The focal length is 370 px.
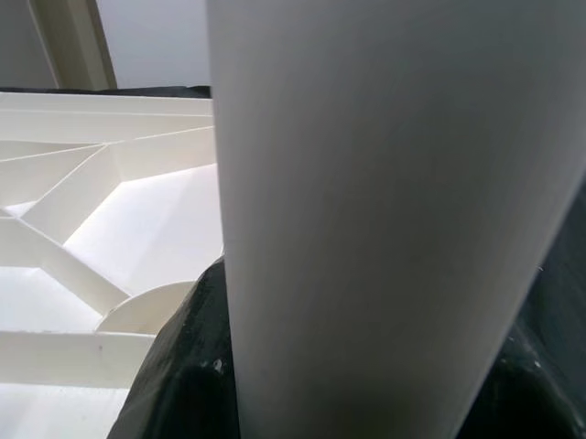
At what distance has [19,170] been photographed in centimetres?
22.9

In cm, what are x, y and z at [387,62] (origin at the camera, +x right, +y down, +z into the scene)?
(1.0, -1.6, 3.9)

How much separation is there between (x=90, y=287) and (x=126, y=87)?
1.280ft

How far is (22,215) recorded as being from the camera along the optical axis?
189mm

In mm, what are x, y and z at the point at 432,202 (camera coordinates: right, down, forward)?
(17, -2, 45)

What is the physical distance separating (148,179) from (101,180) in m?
0.029

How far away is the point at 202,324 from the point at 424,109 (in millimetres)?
47

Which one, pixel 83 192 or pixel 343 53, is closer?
pixel 343 53

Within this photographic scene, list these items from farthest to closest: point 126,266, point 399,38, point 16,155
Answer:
point 16,155 → point 126,266 → point 399,38

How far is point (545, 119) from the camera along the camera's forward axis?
0.138 feet

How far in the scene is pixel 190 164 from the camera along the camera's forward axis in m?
0.269

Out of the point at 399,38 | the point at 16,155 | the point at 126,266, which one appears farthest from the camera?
the point at 16,155

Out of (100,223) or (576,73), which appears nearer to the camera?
(576,73)

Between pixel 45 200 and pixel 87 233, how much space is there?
0.034 meters

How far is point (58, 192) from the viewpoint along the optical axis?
0.728 ft

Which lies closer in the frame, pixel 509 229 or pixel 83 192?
pixel 509 229

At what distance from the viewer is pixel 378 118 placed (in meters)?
0.041

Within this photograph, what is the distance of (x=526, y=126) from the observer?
1.65 inches

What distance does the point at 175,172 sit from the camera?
0.264m

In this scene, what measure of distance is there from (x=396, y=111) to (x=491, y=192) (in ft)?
0.052

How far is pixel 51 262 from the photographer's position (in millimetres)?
173

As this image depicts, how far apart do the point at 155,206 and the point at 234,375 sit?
0.595 feet

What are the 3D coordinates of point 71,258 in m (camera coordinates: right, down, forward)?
(-0.098, 0.019, 0.163)
